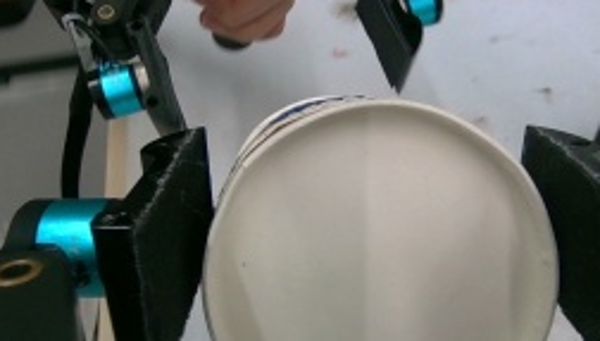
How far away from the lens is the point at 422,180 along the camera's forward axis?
0.089 metres

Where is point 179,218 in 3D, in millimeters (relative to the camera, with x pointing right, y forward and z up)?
(-20, 90, -8)

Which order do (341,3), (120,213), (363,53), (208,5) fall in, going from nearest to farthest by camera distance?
(120,213) < (208,5) < (363,53) < (341,3)

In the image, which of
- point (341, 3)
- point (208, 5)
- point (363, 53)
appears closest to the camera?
point (208, 5)

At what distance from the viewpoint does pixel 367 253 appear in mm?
89

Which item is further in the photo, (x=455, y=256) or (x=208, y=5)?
(x=208, y=5)

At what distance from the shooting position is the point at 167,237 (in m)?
0.085

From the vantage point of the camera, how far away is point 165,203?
0.276 feet

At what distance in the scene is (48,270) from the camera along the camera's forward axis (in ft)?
0.228

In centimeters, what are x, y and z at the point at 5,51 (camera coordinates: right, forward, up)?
(-75.7, 137.9, 30.7)

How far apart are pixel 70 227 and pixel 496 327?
7.4cm

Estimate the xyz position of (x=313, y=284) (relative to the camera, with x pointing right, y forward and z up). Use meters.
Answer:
(0.002, 0.090, -0.020)

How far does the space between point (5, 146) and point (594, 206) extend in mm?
1304

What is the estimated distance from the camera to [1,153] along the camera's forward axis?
1.165 metres

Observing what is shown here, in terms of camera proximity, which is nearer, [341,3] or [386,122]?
[386,122]

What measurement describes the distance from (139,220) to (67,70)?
141.3cm

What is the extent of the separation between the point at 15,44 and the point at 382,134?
60.86 inches

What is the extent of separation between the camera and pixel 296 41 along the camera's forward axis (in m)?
0.378

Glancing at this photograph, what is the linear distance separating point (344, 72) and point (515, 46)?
0.118 metres

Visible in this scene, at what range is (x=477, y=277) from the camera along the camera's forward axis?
8.9 centimetres

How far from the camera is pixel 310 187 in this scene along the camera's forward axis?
0.089 meters

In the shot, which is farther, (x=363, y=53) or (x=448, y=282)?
(x=363, y=53)

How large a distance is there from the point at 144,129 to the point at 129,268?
0.270m
